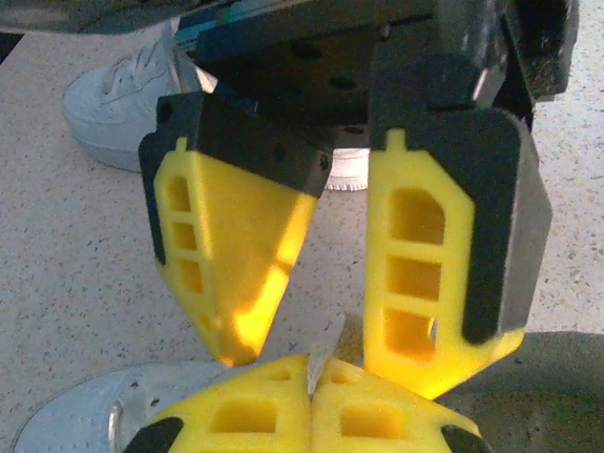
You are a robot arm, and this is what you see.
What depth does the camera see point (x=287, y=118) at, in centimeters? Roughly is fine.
about 13 centimeters
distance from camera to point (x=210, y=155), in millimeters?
about 107 millimeters
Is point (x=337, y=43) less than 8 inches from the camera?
yes
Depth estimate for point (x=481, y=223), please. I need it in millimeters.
about 66 millimeters
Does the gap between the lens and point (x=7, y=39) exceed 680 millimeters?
no
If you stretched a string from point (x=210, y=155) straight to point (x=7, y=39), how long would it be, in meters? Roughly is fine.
about 0.55 meters
